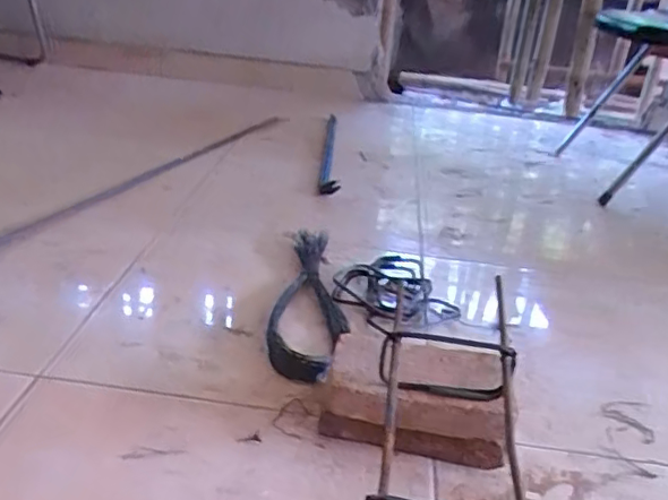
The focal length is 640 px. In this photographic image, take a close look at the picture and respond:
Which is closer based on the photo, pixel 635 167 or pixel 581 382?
pixel 581 382

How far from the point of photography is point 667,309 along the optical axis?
3.783 feet

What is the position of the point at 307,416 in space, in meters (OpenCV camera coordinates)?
(-0.033, 0.208, 0.801)

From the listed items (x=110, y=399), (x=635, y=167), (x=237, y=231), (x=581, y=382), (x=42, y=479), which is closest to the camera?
(x=42, y=479)

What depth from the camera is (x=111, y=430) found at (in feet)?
2.43

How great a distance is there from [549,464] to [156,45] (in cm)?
137.0

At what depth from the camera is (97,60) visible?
1.69 metres

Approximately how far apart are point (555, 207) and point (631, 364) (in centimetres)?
86.5

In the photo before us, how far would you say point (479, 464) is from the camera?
2.493ft

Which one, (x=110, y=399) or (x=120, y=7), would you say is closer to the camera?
(x=110, y=399)

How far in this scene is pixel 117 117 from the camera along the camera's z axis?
161.6 cm

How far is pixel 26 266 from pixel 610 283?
106.1 centimetres

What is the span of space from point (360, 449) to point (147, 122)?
1126 millimetres

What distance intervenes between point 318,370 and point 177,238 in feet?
1.47

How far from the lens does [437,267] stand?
1.15 metres

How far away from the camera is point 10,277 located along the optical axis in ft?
3.20

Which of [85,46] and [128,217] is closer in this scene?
[128,217]

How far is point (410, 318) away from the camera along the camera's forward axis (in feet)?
3.32

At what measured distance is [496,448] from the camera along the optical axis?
2.431 feet

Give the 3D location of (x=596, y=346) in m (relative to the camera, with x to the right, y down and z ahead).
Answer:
(0.421, 0.155, 1.032)

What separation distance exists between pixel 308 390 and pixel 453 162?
1084mm

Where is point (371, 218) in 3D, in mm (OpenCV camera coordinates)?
(79, -65, 1342)

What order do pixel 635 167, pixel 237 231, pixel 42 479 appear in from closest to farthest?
1. pixel 42 479
2. pixel 237 231
3. pixel 635 167
